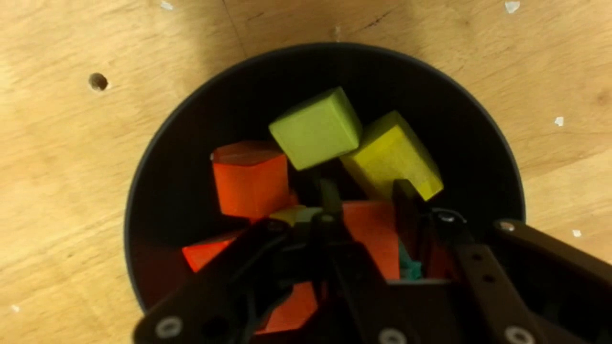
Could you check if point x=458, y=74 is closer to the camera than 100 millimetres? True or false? False.
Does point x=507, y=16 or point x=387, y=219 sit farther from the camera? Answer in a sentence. Between point x=507, y=16 and point x=387, y=219, the more distant from the lens is point x=507, y=16.
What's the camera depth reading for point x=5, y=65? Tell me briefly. The camera sees point x=5, y=65 at a depth of 185 millimetres.
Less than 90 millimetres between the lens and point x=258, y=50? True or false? False.
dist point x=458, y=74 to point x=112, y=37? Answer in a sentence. The segment joining point x=458, y=74 and point x=112, y=37 has a length of 187 millimetres.
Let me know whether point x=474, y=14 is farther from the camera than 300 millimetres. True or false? False.
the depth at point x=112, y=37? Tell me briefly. The camera depth at point x=112, y=37 is 183 millimetres.
